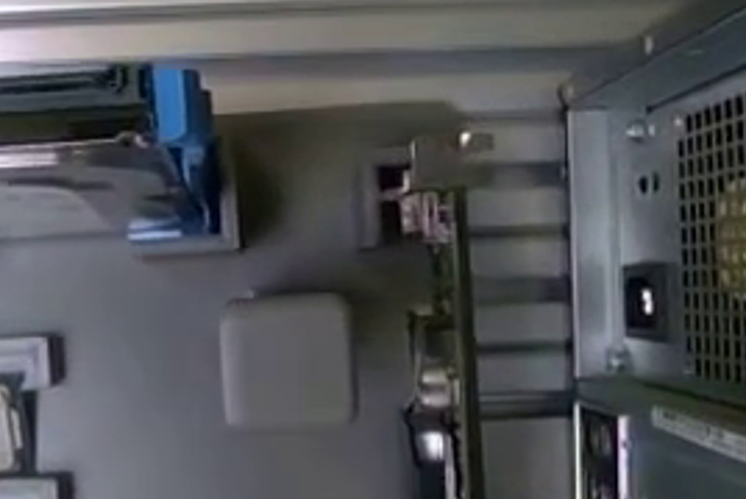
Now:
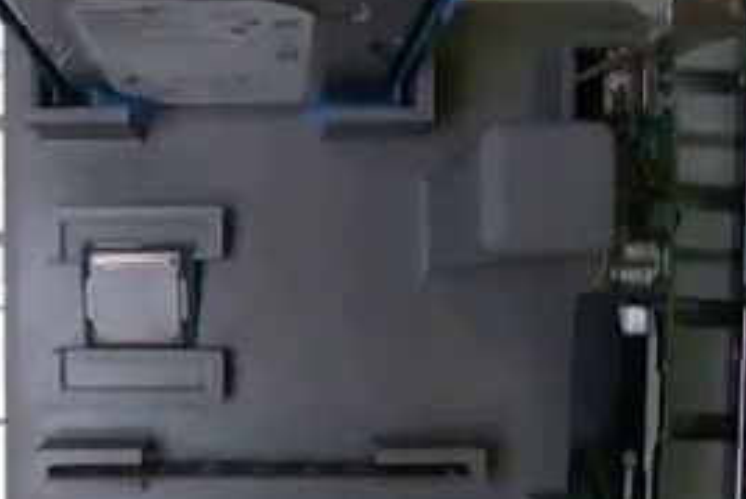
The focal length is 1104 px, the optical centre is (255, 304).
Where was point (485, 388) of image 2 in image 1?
[324, 497]
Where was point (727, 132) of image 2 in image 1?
[553, 223]
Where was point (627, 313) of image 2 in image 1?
[428, 440]
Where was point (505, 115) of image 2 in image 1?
[326, 224]
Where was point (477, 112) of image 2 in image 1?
[294, 223]
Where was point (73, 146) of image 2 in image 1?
out of view
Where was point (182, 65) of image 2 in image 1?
out of view
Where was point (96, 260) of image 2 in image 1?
out of view
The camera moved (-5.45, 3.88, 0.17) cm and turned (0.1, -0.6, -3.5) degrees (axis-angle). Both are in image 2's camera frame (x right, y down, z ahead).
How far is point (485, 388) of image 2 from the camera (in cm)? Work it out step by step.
Same point in image 1: (324, 497)
Lens distortion: small
With the camera's turn undone = (324, 497) rotated by (-0.1, 0.6, 3.5) degrees = (324, 503)
Disparity in x = 324 - 485 = -161 px
Pixels from centre = 324 - 255 = 69 px
Depth = (focal length * move right - pixels from centre * move ahead) / disparity = (1104 * (-5.45) - 69 * 0.17) / (-161) = (-6016.8 - 11.73) / (-161) = -6028.53 / (-161) = 37.4 cm
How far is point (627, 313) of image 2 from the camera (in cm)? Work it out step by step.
Same point in image 1: (428, 440)
Lens distortion: small
With the camera's turn undone = (428, 440) rotated by (-0.1, 0.6, 3.5) degrees = (431, 453)
Disparity in x = 431 - 627 = -196 px
Pixels from centre = 431 - 255 = 176 px
Depth = (focal length * move right - pixels from centre * move ahead) / disparity = (1104 * (-5.45) - 176 * 0.17) / (-196) = (-6016.8 - 29.92) / (-196) = -6046.72 / (-196) = 30.9 cm
